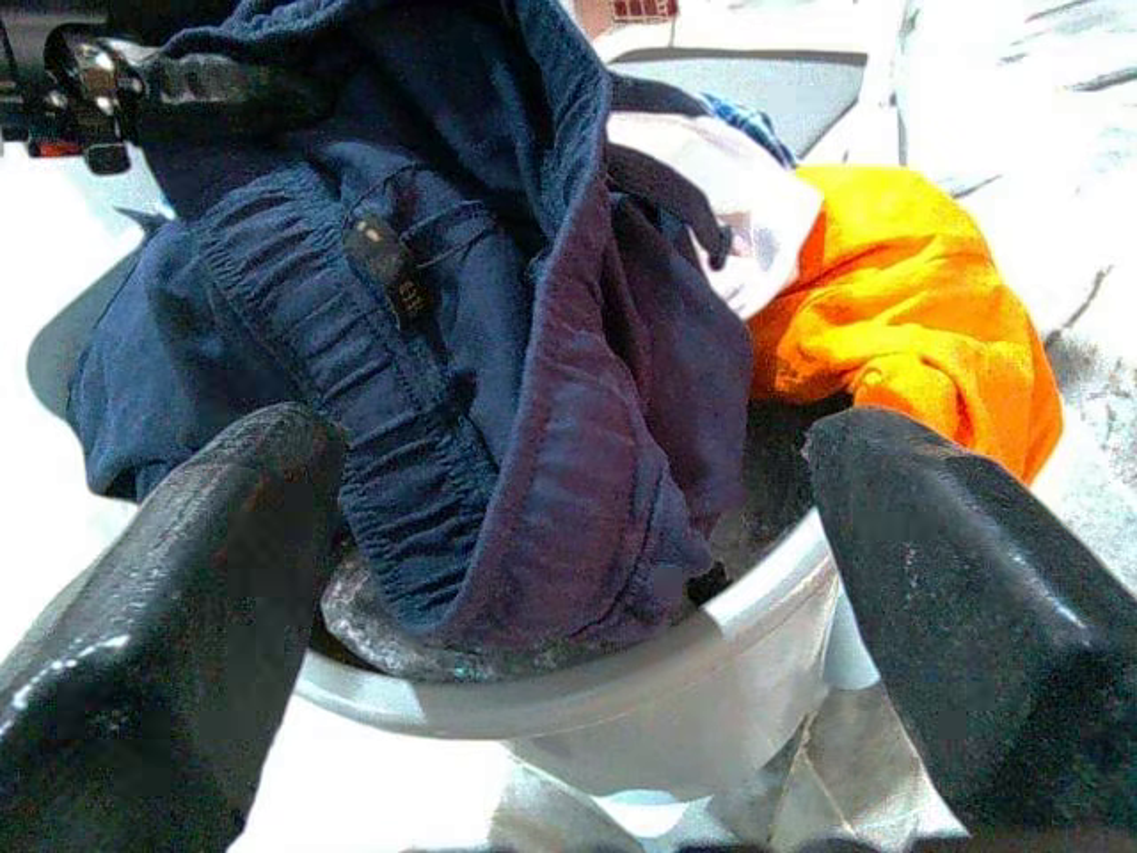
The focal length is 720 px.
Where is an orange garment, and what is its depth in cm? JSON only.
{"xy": [901, 318], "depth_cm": 24.8}
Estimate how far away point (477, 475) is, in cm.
19.5
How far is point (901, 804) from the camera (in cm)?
62.3
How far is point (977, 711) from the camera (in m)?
0.066
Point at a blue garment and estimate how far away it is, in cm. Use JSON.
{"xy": [429, 267], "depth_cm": 20.2}
